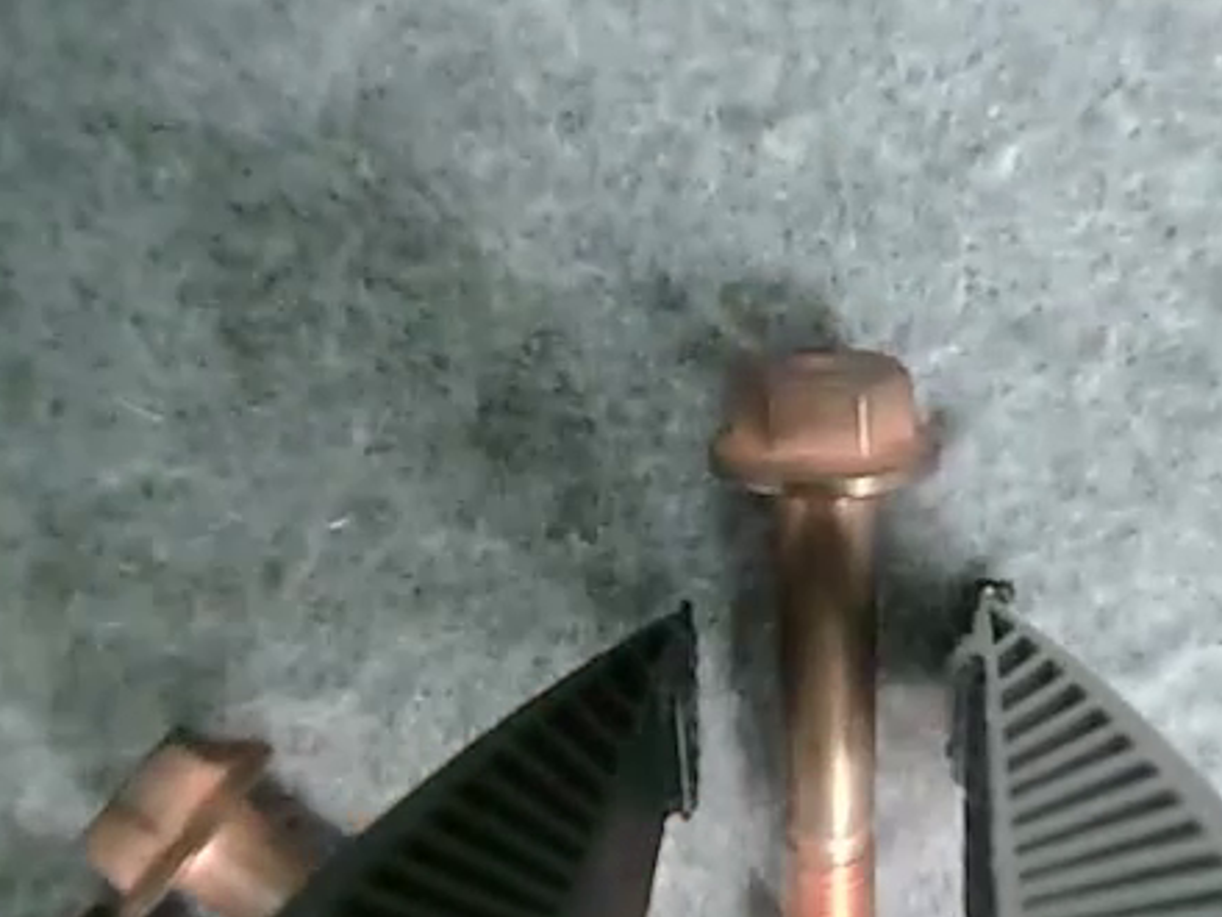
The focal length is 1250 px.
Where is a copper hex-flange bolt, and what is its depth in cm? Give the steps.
Location: (181, 829)
Edge pixels: (195, 898), (206, 740)
Span in the image = √((206 - 195)² + (898 - 740)²) = 158 px
Physical span ≈ 1.4 cm
Distance from the camera = focal length × physical span / span in the image = 1250 × 1.4 / 158 = 11.1 cm
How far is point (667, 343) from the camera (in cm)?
11.4
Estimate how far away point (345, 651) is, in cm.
12.1
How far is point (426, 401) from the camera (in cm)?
11.6
